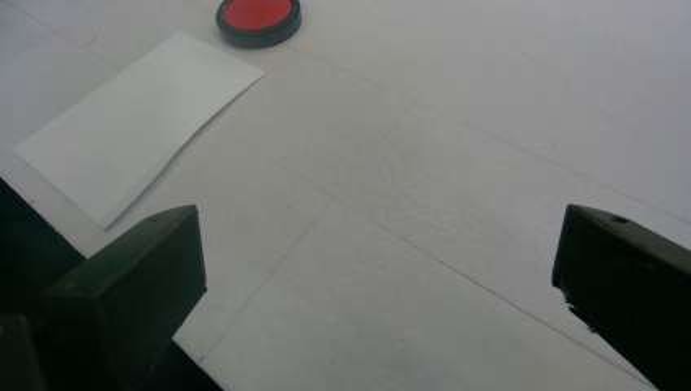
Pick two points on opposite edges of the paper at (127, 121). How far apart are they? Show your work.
Actual size ≈ 15.1 cm
Endpoints: (58, 190), (207, 44)
Size in pixels = √((207 − 58)² + (190 − 44)²) = 209 px
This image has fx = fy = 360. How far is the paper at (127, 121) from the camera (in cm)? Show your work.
Depth = focal length × actual size ÷ size in pixels = 360 × 15.1 ÷ 209 = 26.0 cm
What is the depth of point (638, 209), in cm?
19.1
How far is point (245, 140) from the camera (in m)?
0.231
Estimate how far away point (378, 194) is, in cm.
20.6
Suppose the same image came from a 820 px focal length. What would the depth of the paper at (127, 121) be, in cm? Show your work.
Depth = focal length × actual size ÷ size in pixels = 820 × 15.1 ÷ 209 = 59.2 cm
